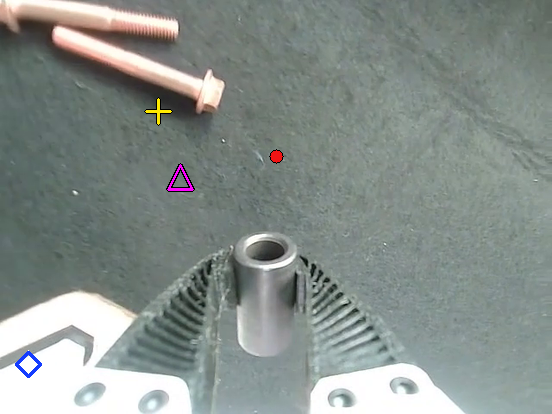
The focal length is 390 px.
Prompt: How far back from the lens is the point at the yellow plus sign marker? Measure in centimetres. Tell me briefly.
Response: It's about 19.4cm away.

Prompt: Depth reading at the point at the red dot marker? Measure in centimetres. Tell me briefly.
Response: Around 21.2cm.

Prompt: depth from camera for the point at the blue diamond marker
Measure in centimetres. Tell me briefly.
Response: About 18.1cm from the camera.

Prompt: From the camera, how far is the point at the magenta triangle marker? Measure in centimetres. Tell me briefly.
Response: 19.8cm, roughly.

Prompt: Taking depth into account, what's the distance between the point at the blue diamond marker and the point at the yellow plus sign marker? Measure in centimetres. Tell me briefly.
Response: Just about 13.3cm.

